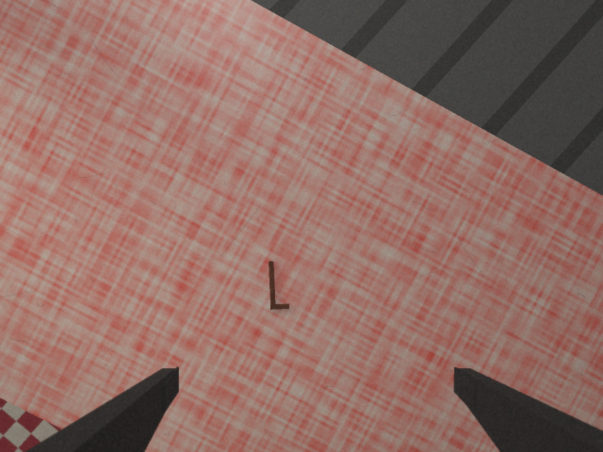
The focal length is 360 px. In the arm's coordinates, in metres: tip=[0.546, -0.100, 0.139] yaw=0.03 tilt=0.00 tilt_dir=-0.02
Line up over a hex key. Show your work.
Hex key: at (272, 289)
Where the gripper would land: (306, 311)
Gap right in the picture ≈ -0.023 m
Gap up in the picture ≈ 0.015 m
Picture right, in the arm's axes = (cos(yaw), sin(yaw)) = (cos(0.03), sin(0.03)) = (1.000, 0.030)
Picture up, in the arm's axes = (-sin(yaw), cos(yaw)) = (-0.030, 1.000)
Move = gap right × picture right + gap up × picture up = -0.023 × (1.000, 0.030) + 0.015 × (-0.030, 1.000) = (-0.023, 0.014) m
Goal = tip + move = (0.546, -0.100) + (-0.023, 0.014) = (0.523, -0.086) m
Distance to move = √((-0.023)² + 0.014²) = 0.027 m
Lined up already (within 0.02 m)? 0.027 ≥ 0.02, so no
